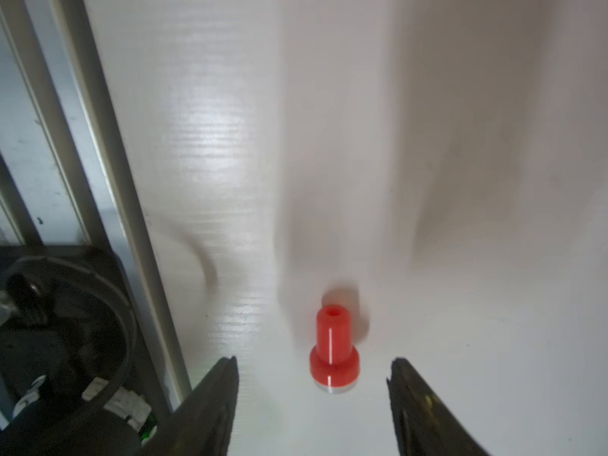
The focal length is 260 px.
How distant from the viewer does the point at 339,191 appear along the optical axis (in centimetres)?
10.9

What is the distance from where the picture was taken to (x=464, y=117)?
0.316ft

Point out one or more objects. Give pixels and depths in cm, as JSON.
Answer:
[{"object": "red stamp", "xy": [332, 340], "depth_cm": 12.2}]

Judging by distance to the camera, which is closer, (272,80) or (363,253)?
(272,80)

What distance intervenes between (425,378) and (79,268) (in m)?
0.189

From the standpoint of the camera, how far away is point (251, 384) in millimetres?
159

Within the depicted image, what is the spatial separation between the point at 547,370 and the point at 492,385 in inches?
1.29

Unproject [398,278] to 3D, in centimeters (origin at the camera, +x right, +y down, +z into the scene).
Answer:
(4.7, 2.4, 12.6)

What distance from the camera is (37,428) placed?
0.123 metres

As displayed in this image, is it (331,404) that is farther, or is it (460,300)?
(331,404)

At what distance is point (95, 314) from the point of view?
0.122 m

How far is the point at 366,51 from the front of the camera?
89 millimetres

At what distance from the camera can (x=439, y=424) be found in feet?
0.206

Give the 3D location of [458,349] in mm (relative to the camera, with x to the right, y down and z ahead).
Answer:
(90, 66, 144)

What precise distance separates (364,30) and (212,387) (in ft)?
0.395

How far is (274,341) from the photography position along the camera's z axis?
14.4 centimetres

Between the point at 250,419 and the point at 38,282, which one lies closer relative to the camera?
the point at 38,282

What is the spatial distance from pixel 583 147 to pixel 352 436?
0.667 ft
